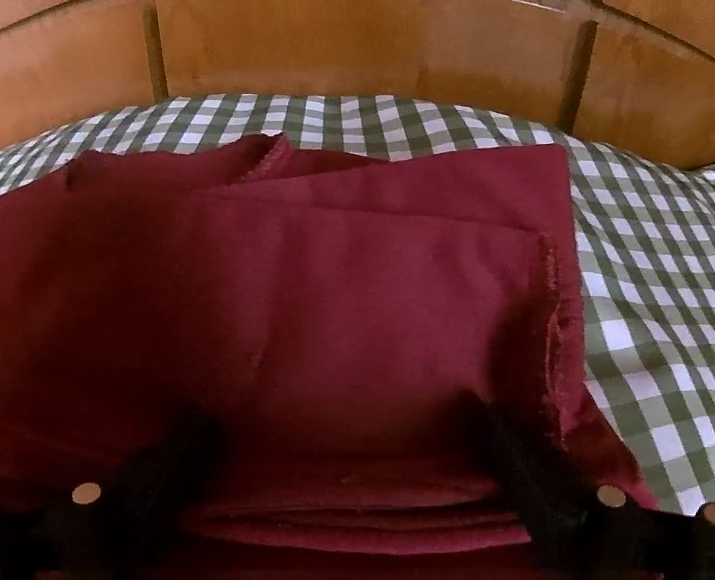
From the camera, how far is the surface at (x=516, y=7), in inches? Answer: About 10.8 inches from the camera.
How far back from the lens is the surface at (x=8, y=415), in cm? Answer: Roughly 10.0 centimetres.
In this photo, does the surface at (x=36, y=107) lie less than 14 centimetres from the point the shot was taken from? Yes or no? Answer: No
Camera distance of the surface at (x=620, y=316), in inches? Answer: 6.5 inches or so.
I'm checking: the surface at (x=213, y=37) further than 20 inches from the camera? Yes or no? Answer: No
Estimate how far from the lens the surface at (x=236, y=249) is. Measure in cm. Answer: 13.2 centimetres, roughly.
